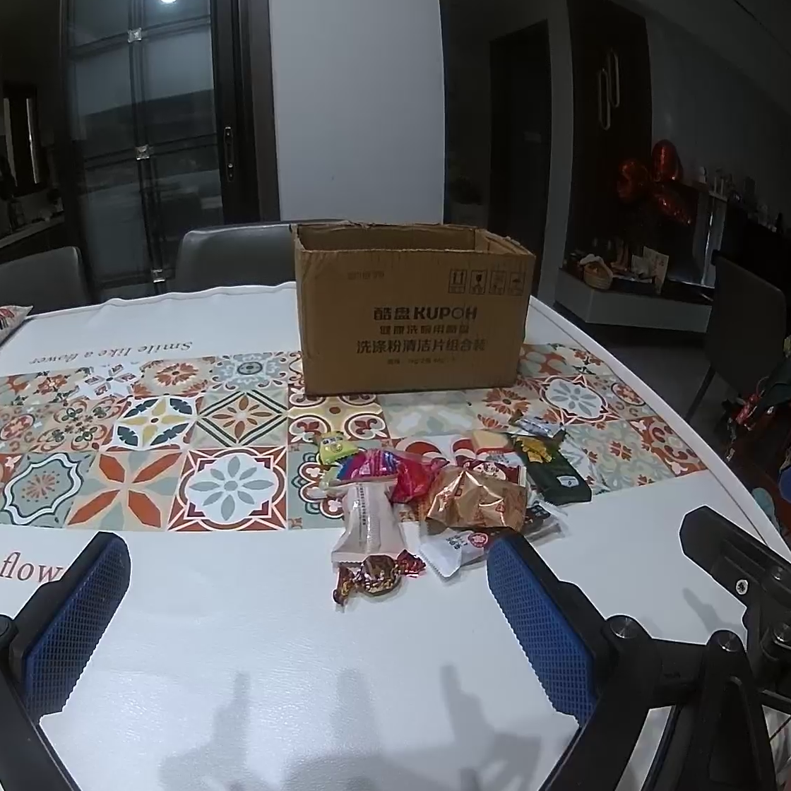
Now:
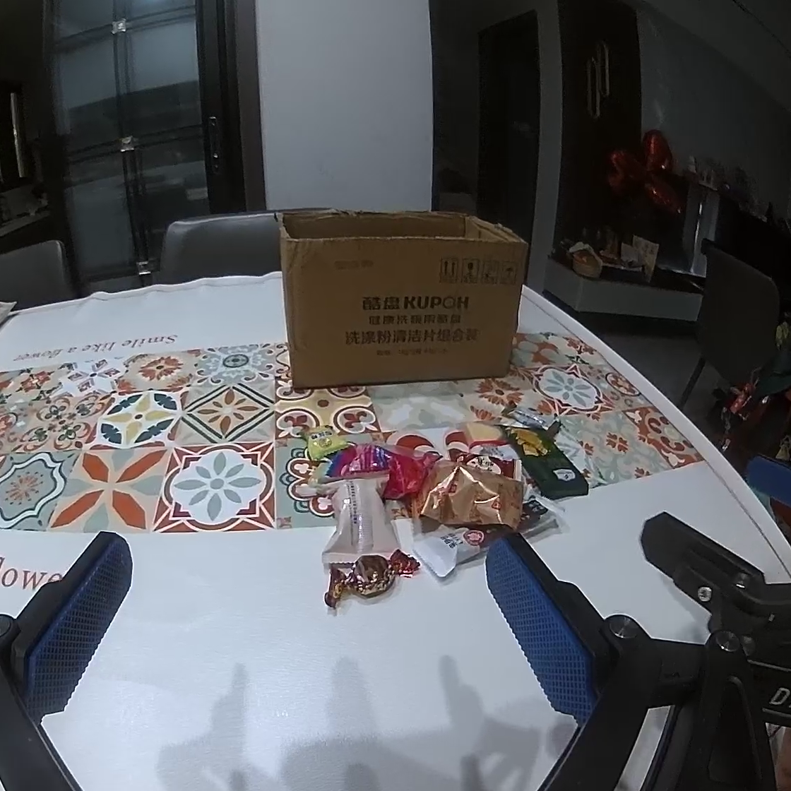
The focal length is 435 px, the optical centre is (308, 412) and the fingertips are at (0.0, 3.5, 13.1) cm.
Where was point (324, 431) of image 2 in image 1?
[335, 436]
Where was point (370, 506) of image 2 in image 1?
[379, 508]
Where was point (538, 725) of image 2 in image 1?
[540, 733]
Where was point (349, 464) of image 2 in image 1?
[358, 468]
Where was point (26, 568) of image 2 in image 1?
[42, 563]
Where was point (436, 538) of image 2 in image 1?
[442, 540]
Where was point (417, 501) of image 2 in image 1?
[424, 504]
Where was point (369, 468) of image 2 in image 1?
[378, 472]
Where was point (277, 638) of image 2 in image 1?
[285, 635]
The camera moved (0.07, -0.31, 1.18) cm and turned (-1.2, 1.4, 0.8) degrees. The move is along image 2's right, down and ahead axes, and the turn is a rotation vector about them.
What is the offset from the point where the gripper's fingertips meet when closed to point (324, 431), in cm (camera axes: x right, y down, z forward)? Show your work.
In image 1: (335, 436)
Lens distortion: small
Corrected for the turn = (335, 436) rotated by (1.2, -1.4, -0.8) degrees = (325, 427)
Parallax in y = 427 − 431 = -4 px, too small to triangulate
Depth ≈ 35.2 cm
Right of the camera = (x − centre x) × depth ÷ focal length = (324 − 308) × 35.2 ÷ 435 = 1.3 cm
Down from the camera = (y − centre y) × depth ÷ focal length = (431 − 412) × 35.2 ÷ 435 = 1.5 cm
Offset = (right, down, depth) − fingertips = (1.3, 1.5, 35.2) − (0.0, 3.5, 13.1) = (1.3, -2.0, 22.1) cm
If I closed now, would that point be between the fingertips? no
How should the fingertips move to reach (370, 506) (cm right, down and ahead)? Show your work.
In image 1: (379, 508)
Lens distortion: small
Corrected for the turn = (379, 508) rotated by (1.2, -1.4, -0.8) degrees = (369, 497)
Parallax in y = 497 − 506 = -9 px, too small to triangulate
Depth ≈ 27.3 cm
Right of the camera = (x − centre x) × depth ÷ focal length = (370 − 308) × 27.3 ÷ 435 = 3.9 cm
Down from the camera = (y − centre y) × depth ÷ focal length = (506 − 412) × 27.3 ÷ 435 = 5.9 cm
Offset = (right, down, depth) − fingertips = (3.9, 5.9, 27.3) − (0.0, 3.5, 13.1) = (3.9, 2.4, 14.2) cm
If I closed now, would that point be between the fingertips? no
